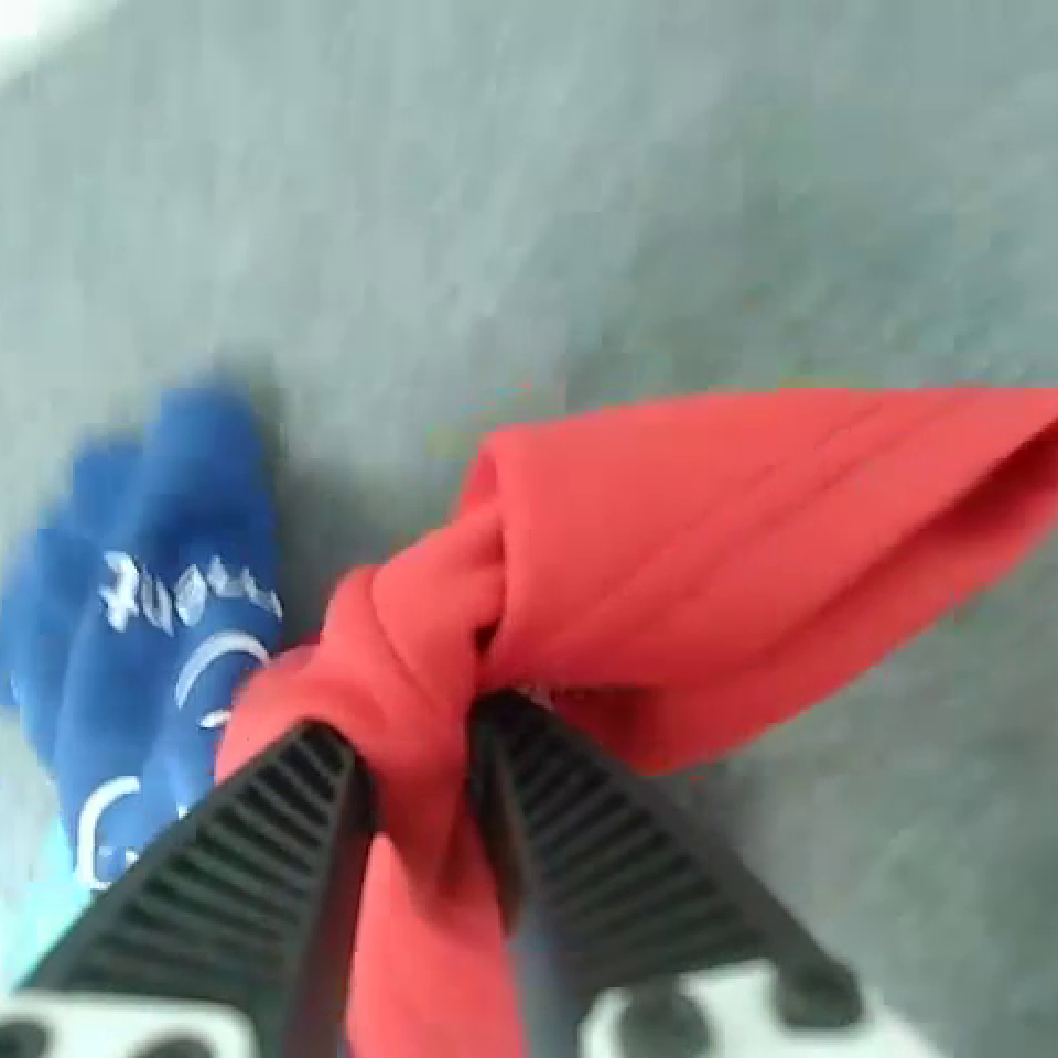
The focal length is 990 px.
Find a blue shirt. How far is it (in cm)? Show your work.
Pixel: (155, 620)
Edges: (51, 776), (257, 414)
Size in pixels = sqrt((257 - 51)^2 + (776 - 414)^2) = 417 px
Actual size: about 13.4 cm
Distance from the camera = focal length * actual size / size in pixels = 990 * 13.4 / 417 = 31.8 cm
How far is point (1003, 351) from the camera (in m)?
0.278
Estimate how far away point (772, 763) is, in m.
0.286
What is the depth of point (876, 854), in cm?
27.7
